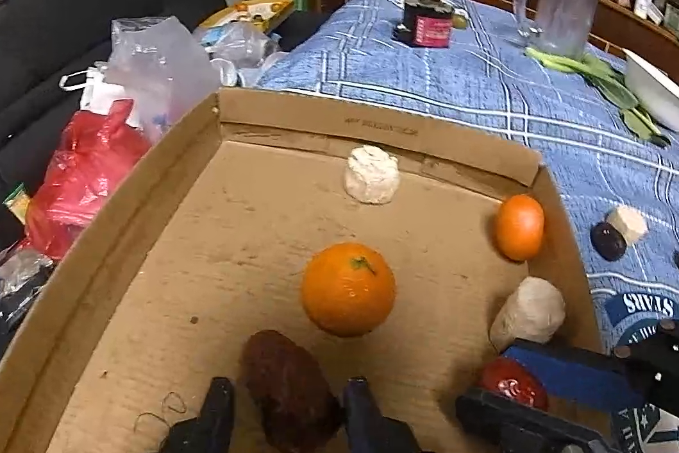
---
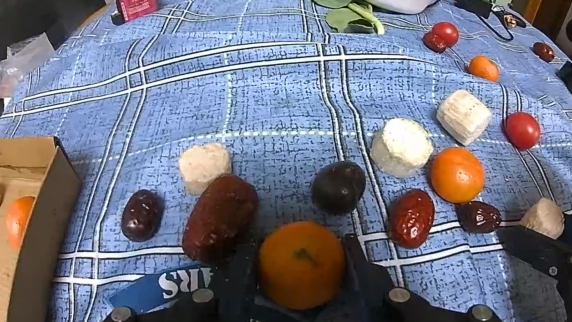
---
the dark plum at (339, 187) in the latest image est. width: 27 millimetres
